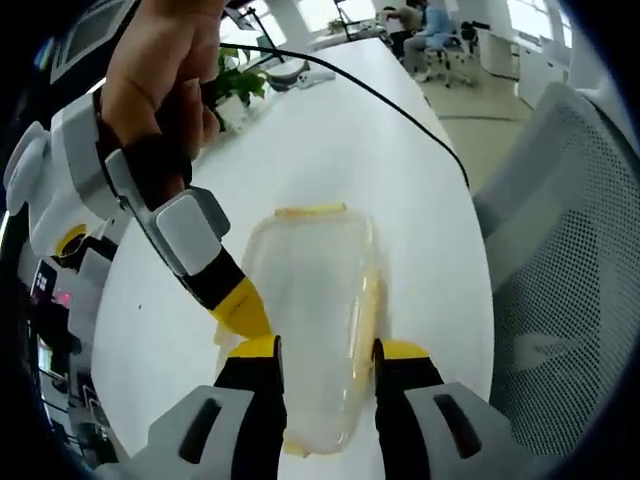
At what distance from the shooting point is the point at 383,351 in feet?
0.289

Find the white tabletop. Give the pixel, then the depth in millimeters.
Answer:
(329,151), 325 millimeters

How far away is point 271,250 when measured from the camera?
0.261 metres

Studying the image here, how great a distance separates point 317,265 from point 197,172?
51.5 cm

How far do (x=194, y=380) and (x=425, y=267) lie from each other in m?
0.319

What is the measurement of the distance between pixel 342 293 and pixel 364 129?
0.912 ft

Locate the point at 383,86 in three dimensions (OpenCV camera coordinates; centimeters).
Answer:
(14.3, -38.1, 41.0)

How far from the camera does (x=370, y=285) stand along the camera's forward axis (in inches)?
7.73

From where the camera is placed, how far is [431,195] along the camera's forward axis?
0.725ft

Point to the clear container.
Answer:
[312, 330]

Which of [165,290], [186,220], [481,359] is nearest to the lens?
[186,220]

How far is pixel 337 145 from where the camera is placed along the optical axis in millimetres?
327

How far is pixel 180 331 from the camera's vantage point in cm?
24.9

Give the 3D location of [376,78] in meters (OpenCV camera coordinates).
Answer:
(0.141, -0.451, 0.453)

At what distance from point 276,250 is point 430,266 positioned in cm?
17.7

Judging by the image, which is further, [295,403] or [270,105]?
[270,105]

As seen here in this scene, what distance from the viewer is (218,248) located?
80mm

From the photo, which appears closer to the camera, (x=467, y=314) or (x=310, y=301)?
(x=467, y=314)

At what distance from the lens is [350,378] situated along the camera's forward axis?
0.520ft
